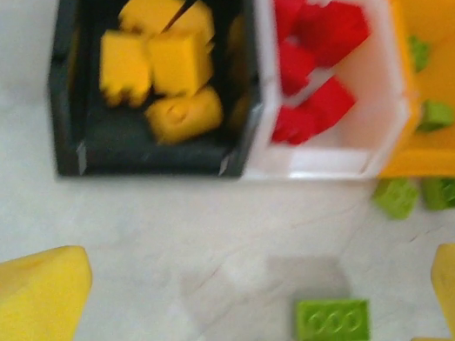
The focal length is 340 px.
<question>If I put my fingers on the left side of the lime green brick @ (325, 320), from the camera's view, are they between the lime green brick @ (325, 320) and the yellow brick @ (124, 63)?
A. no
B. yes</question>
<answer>B</answer>
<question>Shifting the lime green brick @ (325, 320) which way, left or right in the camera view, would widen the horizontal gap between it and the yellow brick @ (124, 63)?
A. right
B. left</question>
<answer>A</answer>
